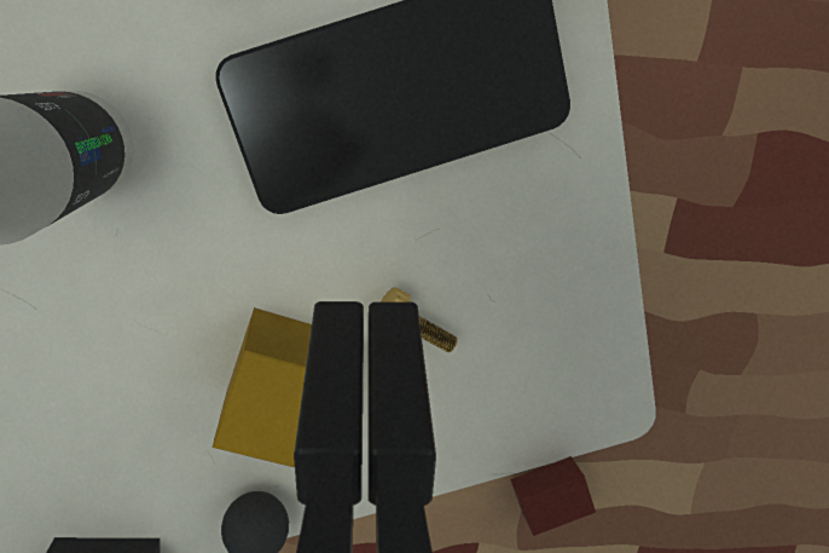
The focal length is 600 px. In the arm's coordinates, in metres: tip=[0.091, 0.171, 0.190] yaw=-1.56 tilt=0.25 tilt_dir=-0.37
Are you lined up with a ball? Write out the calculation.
Ball: pixel (255, 524)
Where the gripper would land: (330, 172)
Offset right in the image: about -0.042 m
Offset up in the image: about -0.181 m
Image right, in the arm's axes = (cos(yaw), sin(yaw)) = (cos(-1.56), sin(-1.56)) = (0.011, -1.000)
Image up, in the arm's axes = (-sin(yaw), cos(yaw)) = (1.000, 0.011)
Move = offset right * image right + offset up * image up = -0.042 * (0.011, -1.000) + (-0.181) * (1.000, 0.011) = (-0.181, 0.040) m
Target = tip + move = (0.091, 0.171) + (-0.181, 0.040) = (-0.090, 0.211) m
Length of the move = sqrt((-0.181)^2 + 0.040^2) = 0.185 m
Lined up (within 0.02 m)? 0.185 >= 0.02, so no
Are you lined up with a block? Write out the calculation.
Block: pixel (266, 390)
Where the gripper would land: (330, 172)
Offset right in the image: about -0.031 m
Offset up in the image: about -0.091 m
Image right, in the arm's axes = (cos(yaw), sin(yaw)) = (cos(-1.56), sin(-1.56)) = (0.011, -1.000)
Image up, in the arm's axes = (-sin(yaw), cos(yaw)) = (1.000, 0.011)
Move = offset right * image right + offset up * image up = -0.031 * (0.011, -1.000) + (-0.091) * (1.000, 0.011) = (-0.091, 0.030) m
Target = tip + move = (0.091, 0.171) + (-0.091, 0.030) = (0.000, 0.201) m
Length of the move = sqrt((-0.091)^2 + 0.030^2) = 0.096 m
Lined up (within 0.02 m)? 0.096 >= 0.02, so no
